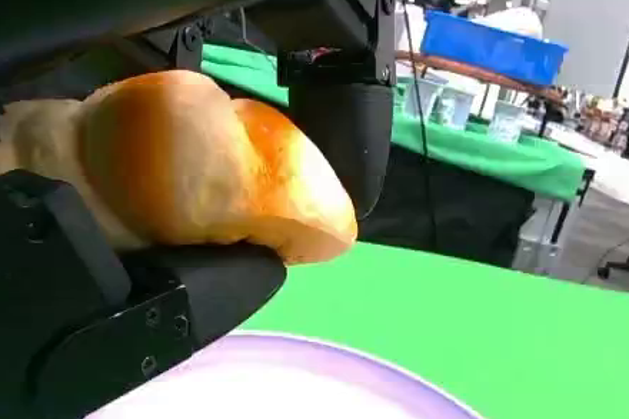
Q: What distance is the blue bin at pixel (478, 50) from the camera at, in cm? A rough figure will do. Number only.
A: 94
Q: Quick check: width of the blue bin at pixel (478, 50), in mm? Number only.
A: 68
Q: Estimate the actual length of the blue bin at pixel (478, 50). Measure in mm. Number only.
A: 224
